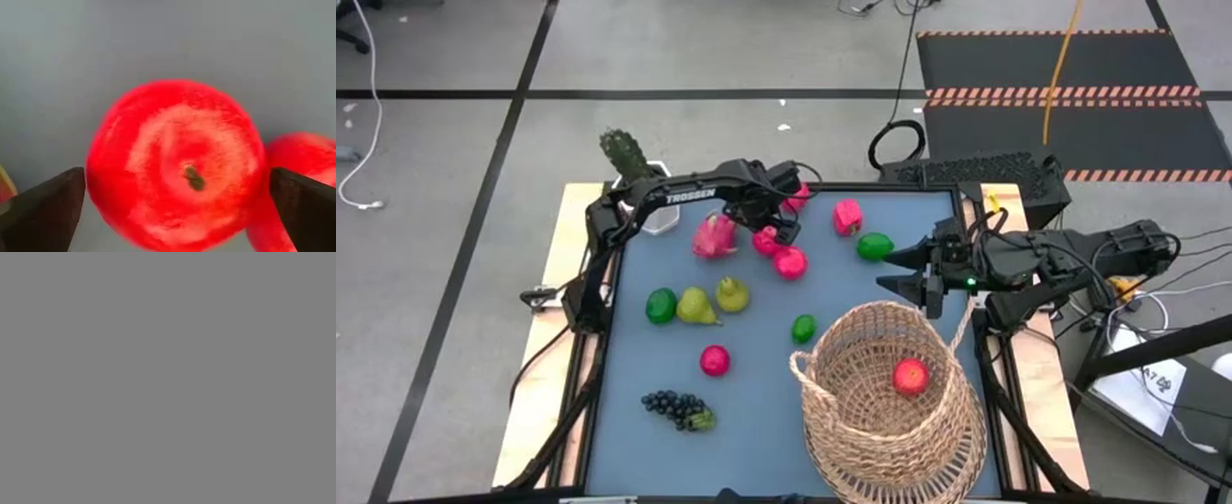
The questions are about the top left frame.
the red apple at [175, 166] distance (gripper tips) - 2.1 centimeters
